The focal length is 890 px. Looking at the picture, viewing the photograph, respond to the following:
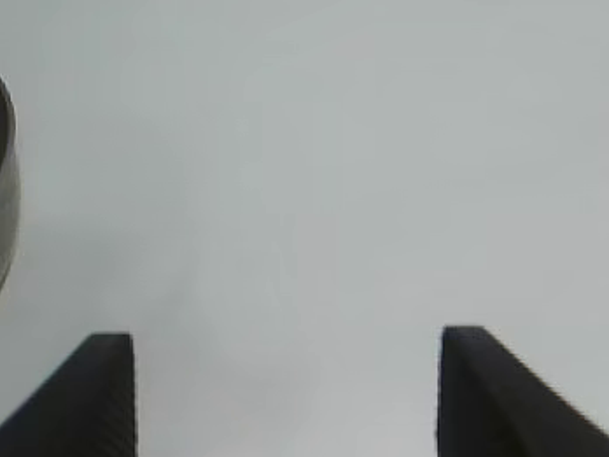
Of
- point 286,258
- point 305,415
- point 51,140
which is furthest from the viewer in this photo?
point 51,140

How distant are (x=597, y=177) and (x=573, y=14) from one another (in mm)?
144

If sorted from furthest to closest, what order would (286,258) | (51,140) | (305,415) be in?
(51,140), (286,258), (305,415)

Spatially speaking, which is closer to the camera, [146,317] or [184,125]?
[146,317]

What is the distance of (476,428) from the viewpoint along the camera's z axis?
10.5cm

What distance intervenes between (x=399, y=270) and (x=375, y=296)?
0.019 m

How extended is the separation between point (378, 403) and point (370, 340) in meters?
0.031

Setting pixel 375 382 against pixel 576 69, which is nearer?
pixel 375 382

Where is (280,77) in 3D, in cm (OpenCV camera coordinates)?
(-1.4, -8.9, 52.2)

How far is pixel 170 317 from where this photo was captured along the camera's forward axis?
0.405m

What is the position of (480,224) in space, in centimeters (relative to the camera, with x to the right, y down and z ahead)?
(8.4, -0.2, 43.4)

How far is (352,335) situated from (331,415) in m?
0.040

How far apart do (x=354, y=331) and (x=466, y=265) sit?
6.4 cm

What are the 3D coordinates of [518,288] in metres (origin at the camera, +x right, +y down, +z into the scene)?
(0.095, 0.026, 0.408)

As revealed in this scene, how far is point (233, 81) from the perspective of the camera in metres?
0.522

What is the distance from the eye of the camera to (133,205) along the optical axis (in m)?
0.455

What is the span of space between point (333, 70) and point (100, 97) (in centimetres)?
13.8

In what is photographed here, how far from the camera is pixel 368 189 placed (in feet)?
1.492

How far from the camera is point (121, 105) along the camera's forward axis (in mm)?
512

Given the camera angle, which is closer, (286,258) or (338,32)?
(286,258)

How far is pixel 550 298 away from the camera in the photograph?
40.3cm

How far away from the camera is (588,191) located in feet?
1.464

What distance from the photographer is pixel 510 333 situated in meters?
0.391
